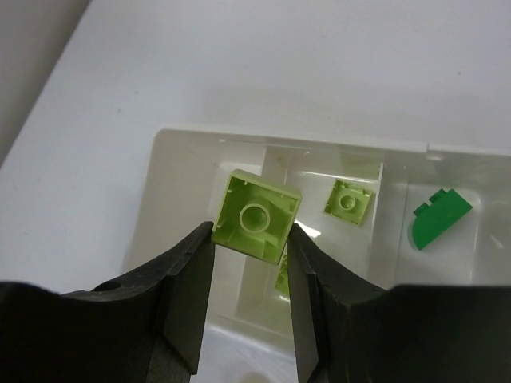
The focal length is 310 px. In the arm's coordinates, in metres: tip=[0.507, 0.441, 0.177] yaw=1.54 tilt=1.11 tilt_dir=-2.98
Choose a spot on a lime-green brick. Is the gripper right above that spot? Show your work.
Lime-green brick: pixel (259, 207)
Spot straight below the gripper: (250, 229)
Offset right in the image: about 0.011 m
Offset up in the image: about 0.007 m
Image right, in the arm's axes = (cos(yaw), sin(yaw)) = (cos(1.54), sin(1.54)) = (0.031, 1.000)
Image up, in the arm's axes = (-sin(yaw), cos(yaw)) = (-1.000, 0.031)
Move = offset right * image right + offset up * image up = 0.011 * (0.031, 1.000) + 0.007 * (-1.000, 0.031) = (-0.007, 0.011) m
Goal = tip + move = (0.507, 0.441) + (-0.007, 0.011) = (0.500, 0.452) m
Length of the move = sqrt((-0.007)^2 + 0.011^2) = 0.013 m
Lined up (within 0.02 m)? 0.013 < 0.02, so yes
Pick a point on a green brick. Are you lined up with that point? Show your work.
Green brick: pixel (348, 201)
Spot straight below the gripper: (250, 229)
Offset right in the image: about 0.033 m
Offset up in the image: about 0.032 m
Image right, in the arm's axes = (cos(yaw), sin(yaw)) = (cos(1.54), sin(1.54)) = (0.031, 1.000)
Image up, in the arm's axes = (-sin(yaw), cos(yaw)) = (-1.000, 0.031)
Move = offset right * image right + offset up * image up = 0.033 * (0.031, 1.000) + 0.032 * (-1.000, 0.031) = (-0.031, 0.034) m
Goal = tip + move = (0.507, 0.441) + (-0.031, 0.034) = (0.476, 0.475) m
Length of the move = sqrt((-0.031)^2 + 0.034^2) = 0.046 m
Lined up (within 0.02 m)? 0.046 >= 0.02, so no
